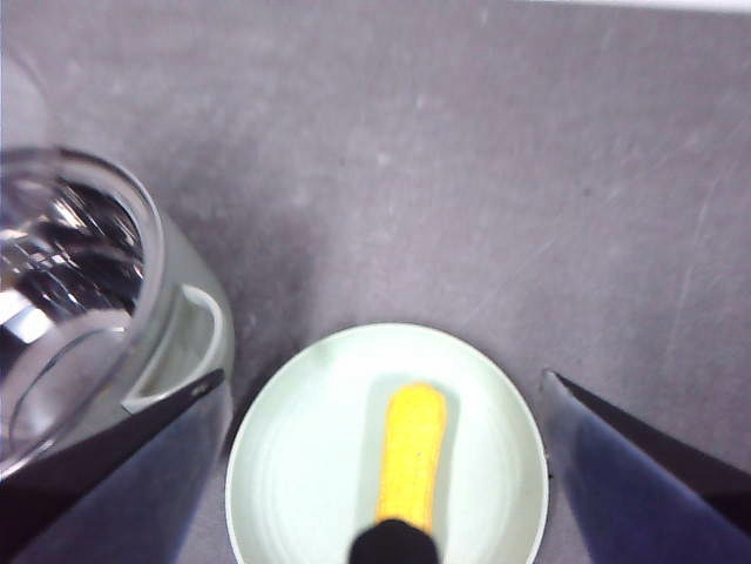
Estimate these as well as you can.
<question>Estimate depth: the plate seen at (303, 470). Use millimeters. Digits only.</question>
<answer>356</answer>
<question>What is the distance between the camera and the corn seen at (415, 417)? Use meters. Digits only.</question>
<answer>0.332</answer>
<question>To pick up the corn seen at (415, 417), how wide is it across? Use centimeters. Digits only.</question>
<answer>3.4</answer>
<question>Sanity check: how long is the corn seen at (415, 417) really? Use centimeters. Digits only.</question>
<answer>8.2</answer>
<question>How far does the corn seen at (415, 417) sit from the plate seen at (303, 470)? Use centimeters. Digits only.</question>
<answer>8.9</answer>
